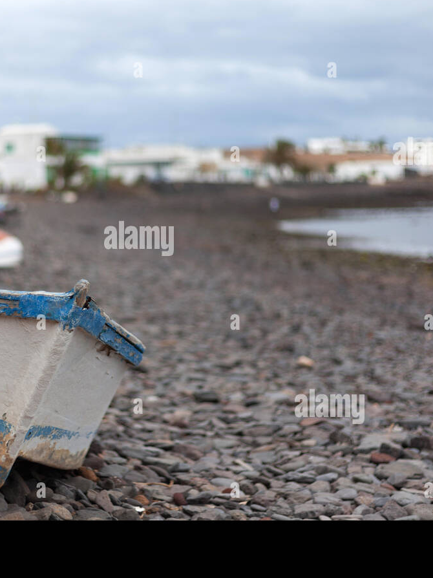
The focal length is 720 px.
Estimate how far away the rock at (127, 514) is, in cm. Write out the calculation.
Edges: (111, 513), (139, 513)
Real size ≈ 18.6 cm
Size in the image = 139 - 111 = 28 px
Depth = focal length · real size / size in the image = 720 · 18.6 / 28 = 478.3 cm
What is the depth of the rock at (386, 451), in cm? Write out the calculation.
Edges: (371, 453), (403, 453)
Real size ≈ 28.5 cm
Size in the image = 403 - 371 = 32 px
Depth = focal length · real size / size in the image = 720 · 28.5 / 32 = 641.2 cm
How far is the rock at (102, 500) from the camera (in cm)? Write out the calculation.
Edges: (88, 491), (112, 512)
Real size ≈ 22.7 cm
Size in the image = √((112 - 88)² + (512 - 491)²) = 32 px
Depth = focal length · real size / size in the image = 720 · 22.7 / 32 = 510.8 cm
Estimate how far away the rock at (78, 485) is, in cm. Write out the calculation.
Edges: (68, 477), (91, 488)
Real size ≈ 19.0 cm
Size in the image = √((91 - 68)² + (488 - 477)²) = 25 px
Depth = focal length · real size / size in the image = 720 · 19.0 / 25 = 547.2 cm
